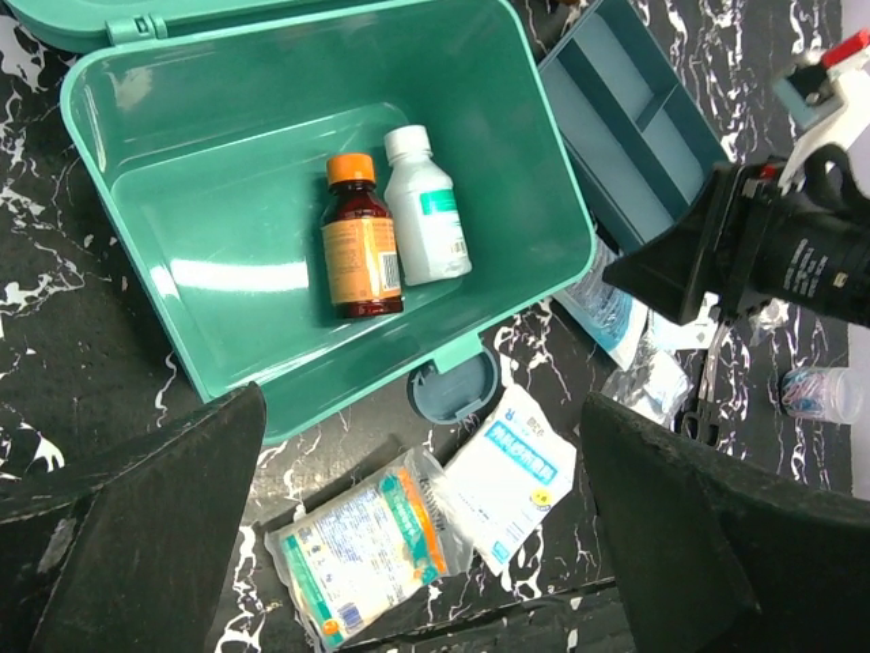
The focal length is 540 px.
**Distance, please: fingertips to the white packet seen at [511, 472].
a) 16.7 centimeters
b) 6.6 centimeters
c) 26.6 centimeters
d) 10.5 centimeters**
c

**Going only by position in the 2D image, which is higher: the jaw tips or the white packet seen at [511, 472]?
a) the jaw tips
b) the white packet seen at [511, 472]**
a

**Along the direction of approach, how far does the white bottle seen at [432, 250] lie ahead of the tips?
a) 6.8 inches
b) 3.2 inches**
a

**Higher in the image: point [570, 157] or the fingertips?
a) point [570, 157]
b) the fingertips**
a

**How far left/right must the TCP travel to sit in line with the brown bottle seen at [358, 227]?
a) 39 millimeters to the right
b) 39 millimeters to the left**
b

